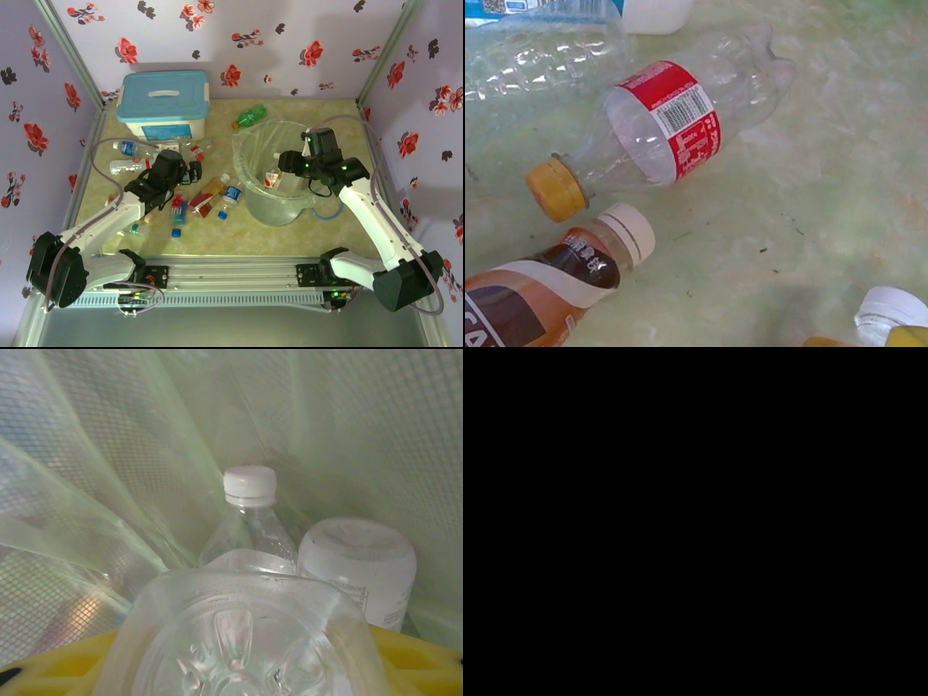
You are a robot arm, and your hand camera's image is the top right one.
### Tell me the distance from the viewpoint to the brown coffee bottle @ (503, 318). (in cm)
about 17.1 cm

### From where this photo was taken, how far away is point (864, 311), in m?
about 0.233 m

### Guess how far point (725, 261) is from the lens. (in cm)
about 26.0 cm

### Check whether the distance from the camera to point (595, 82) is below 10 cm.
no

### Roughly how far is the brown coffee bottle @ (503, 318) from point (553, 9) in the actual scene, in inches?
about 7.0 in

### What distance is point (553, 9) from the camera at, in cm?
about 26.3 cm

